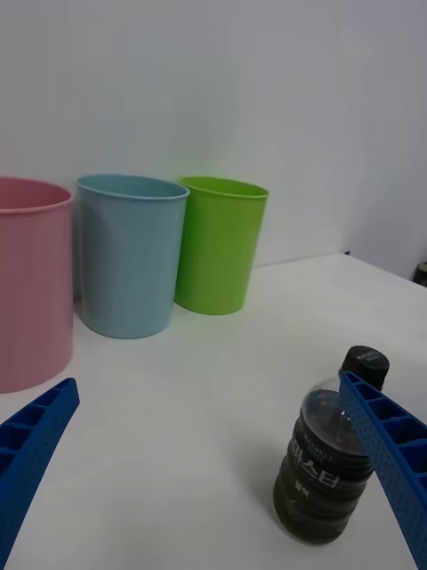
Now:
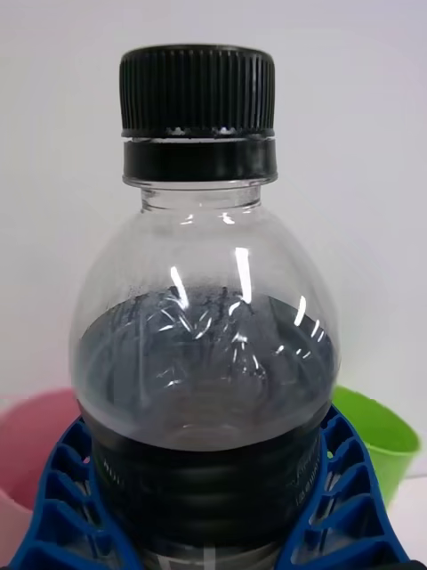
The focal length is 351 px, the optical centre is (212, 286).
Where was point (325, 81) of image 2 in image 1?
out of view
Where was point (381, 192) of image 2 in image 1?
out of view
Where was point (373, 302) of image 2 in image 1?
[228, 93]
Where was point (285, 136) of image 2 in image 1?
out of view
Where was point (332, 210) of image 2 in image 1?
out of view
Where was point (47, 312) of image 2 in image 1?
out of view
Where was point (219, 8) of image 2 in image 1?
out of view
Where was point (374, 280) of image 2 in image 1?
[224, 71]
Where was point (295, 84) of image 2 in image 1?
out of view
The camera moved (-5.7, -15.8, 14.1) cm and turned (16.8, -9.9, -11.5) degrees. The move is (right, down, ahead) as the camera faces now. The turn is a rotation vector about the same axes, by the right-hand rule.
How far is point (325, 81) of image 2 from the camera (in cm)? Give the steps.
In image 1: out of view, so can't triangulate
Depth by eye ~ 41.4 cm
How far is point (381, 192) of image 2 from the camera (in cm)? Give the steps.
In image 1: out of view, so can't triangulate
Depth by eye ~ 48.8 cm
